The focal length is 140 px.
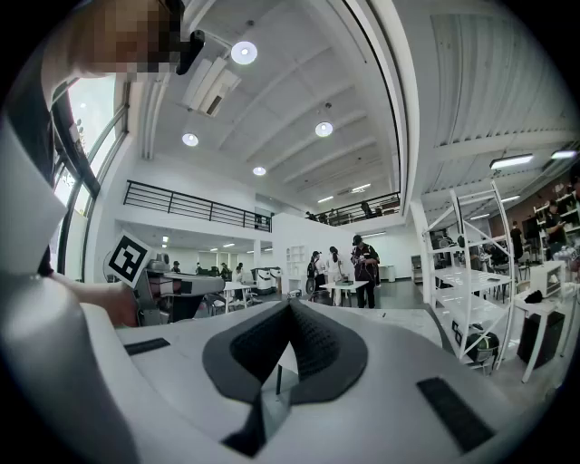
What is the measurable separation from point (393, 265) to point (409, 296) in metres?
2.585

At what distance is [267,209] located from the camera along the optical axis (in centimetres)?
756.4

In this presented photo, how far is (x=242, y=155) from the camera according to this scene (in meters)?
5.818

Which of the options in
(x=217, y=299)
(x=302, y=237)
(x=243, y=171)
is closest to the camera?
(x=217, y=299)

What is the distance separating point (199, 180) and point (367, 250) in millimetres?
6150

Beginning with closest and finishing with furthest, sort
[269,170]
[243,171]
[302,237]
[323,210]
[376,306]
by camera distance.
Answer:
[376,306] → [302,237] → [243,171] → [269,170] → [323,210]

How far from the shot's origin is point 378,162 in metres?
6.267

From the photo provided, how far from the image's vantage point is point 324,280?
3.601m

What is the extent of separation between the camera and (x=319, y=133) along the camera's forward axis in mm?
3569

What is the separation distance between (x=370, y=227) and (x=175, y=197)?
24.773 ft

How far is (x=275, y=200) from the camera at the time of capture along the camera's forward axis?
8118 mm

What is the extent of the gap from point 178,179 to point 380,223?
807.0 cm

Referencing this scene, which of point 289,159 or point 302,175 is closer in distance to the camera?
point 289,159

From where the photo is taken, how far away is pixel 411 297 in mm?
2708

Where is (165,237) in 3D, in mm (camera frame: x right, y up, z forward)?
(-5090, -194, 4401)

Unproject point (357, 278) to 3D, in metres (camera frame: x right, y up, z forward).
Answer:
(1.340, -0.922, 2.537)

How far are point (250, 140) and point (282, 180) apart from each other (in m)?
3.273

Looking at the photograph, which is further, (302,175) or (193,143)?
(302,175)

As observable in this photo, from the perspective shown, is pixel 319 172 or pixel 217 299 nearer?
pixel 217 299

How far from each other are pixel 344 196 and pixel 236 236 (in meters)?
7.436

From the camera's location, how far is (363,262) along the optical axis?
2.430 meters

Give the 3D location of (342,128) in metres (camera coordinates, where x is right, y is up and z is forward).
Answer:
(2.102, 4.333, 4.656)

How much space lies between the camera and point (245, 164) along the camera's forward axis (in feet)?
20.976
